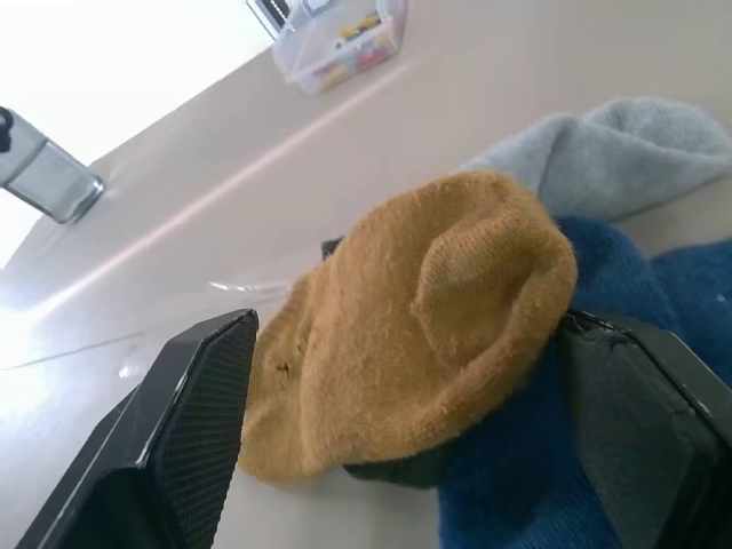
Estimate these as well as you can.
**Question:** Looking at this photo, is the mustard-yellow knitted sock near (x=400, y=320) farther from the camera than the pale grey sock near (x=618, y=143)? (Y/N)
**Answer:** N

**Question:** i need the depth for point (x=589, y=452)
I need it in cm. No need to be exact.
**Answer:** 8 centimeters

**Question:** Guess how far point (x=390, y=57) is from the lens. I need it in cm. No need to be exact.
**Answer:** 34 centimeters

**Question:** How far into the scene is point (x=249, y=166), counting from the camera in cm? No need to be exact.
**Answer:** 37 centimeters

